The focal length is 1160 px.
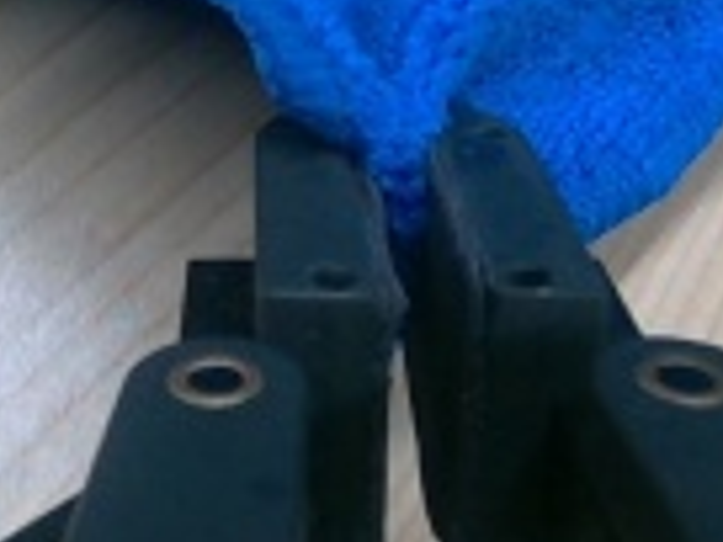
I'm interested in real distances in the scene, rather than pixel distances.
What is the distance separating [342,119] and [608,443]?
0.040 metres

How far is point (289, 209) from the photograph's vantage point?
0.294ft

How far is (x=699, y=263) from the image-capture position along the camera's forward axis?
15.7cm

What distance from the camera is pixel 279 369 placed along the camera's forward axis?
74 mm

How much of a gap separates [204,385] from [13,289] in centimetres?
6.6

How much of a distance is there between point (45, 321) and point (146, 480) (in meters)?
0.073

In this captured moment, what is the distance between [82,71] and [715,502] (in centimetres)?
10.2

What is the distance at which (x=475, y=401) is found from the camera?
0.080 meters

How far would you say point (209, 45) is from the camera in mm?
148

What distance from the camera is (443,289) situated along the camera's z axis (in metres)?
0.089

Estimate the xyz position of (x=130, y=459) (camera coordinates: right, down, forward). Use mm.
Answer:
(-13, 10, 65)

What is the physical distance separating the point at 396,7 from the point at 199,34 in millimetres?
40

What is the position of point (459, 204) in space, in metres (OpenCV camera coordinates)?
(0.007, -0.005, 0.089)

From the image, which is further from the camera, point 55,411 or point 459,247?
point 55,411

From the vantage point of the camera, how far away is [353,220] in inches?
3.48

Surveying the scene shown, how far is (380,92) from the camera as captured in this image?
10.2 cm

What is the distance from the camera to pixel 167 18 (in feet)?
0.477

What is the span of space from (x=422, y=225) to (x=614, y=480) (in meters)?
0.034

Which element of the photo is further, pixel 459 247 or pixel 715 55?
pixel 715 55

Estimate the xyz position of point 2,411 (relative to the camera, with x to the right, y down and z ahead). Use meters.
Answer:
(-0.040, 0.016, 0.128)
